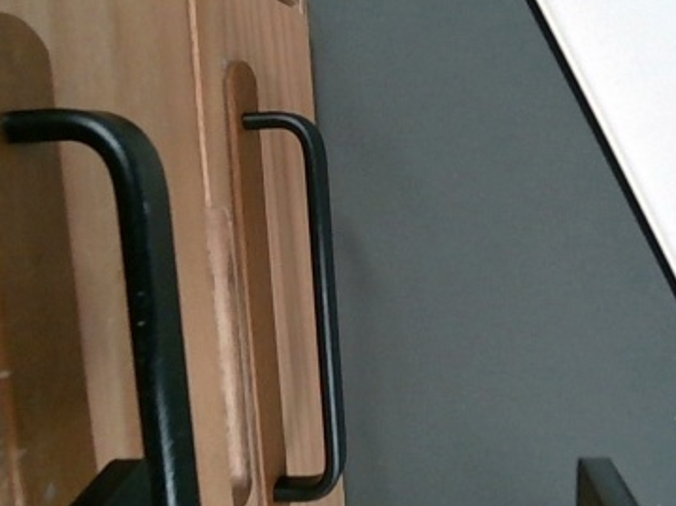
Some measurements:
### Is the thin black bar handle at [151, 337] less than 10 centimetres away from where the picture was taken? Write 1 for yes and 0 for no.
0

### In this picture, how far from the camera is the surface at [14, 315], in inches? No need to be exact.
7 inches.

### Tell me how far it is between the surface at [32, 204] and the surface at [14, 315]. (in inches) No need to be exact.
1 inch.

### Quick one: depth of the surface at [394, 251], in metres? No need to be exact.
0.43 metres.

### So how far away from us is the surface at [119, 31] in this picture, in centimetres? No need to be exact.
22 centimetres.

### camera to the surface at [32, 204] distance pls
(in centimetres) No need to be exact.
17 centimetres.

